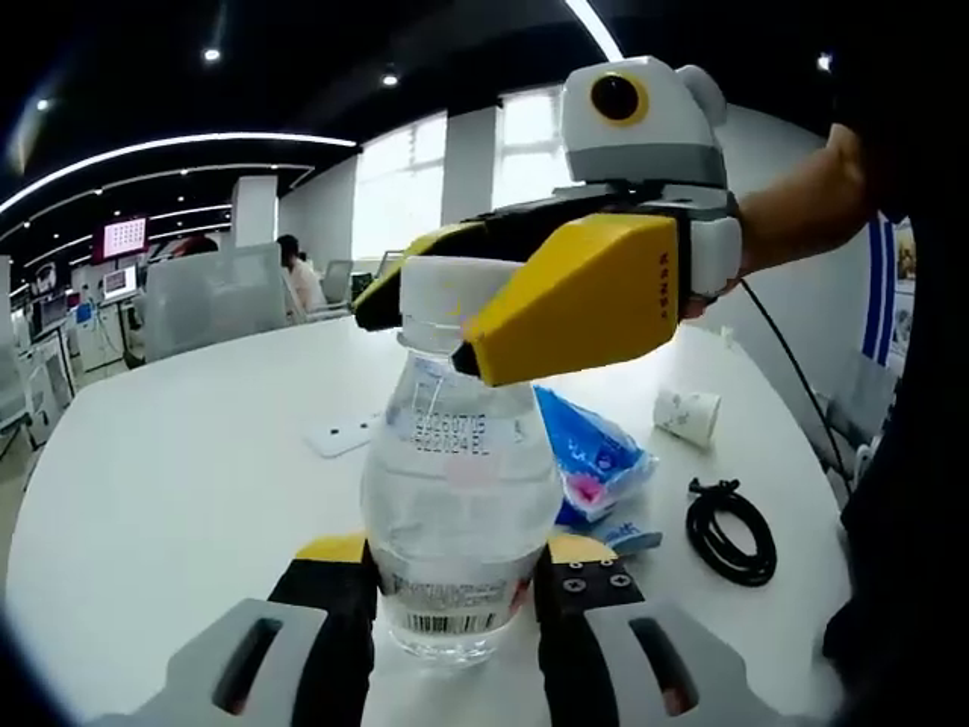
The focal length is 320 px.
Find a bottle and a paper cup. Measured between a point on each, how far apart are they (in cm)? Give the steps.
Bottle: pixel (462, 483), depth ~ 6.9 cm
Paper cup: pixel (682, 412), depth ~ 33.0 cm
Difference across the image ~ 25.5 cm
Depth difference = 33.0 - 6.9 = 26.1 cm
Distance = sqrt(difference across the image**2 + depth difference**2) = sqrt(25.5**2 + 26.1**2) = 36.5 cm
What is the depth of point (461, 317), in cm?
6.8
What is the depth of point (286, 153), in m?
3.34
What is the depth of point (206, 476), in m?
0.24
